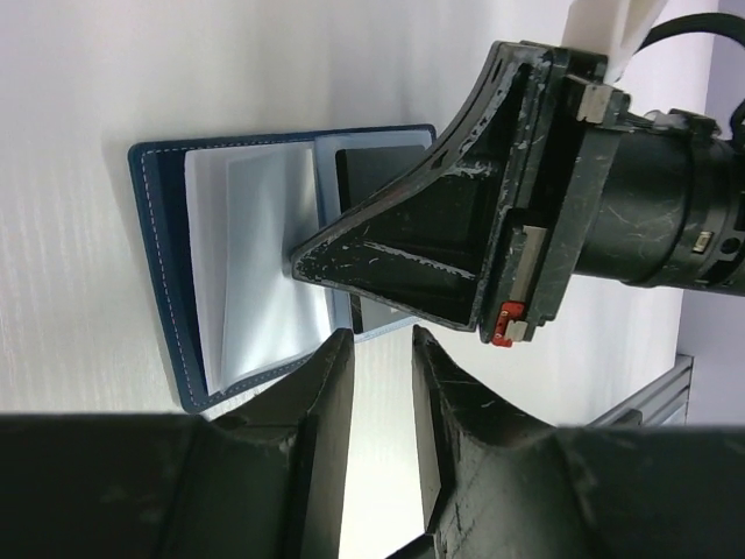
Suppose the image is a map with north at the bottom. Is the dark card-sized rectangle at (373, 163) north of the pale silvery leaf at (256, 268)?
No.
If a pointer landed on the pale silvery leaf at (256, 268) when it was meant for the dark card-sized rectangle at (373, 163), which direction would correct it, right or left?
Right.
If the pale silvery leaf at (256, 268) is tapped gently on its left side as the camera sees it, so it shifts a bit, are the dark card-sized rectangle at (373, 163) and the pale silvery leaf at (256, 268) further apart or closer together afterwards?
Closer together.
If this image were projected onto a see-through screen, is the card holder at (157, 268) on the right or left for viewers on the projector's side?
Left.
